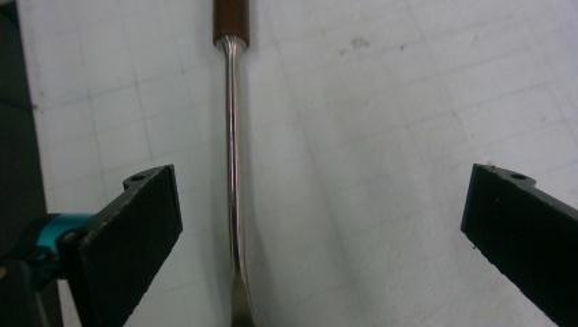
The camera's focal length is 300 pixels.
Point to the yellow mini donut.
I don't see any yellow mini donut in this image.
I want to know how far point 187,102 is from the camera. No need to be exact. Answer in a sentence.
Point 187,102 sits 6 in from the camera.
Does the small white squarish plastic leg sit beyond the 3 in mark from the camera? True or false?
I don't see a small white squarish plastic leg.
I'd like the distance from the camera to point 217,98. No need to be exact. Answer in a sentence.
From the viewpoint of this photo, point 217,98 is 6 in away.
Give the depth of the thin metal shaft relative to the camera. No need to be exact. Answer in a sentence.
The range from the camera to the thin metal shaft is 5 in.
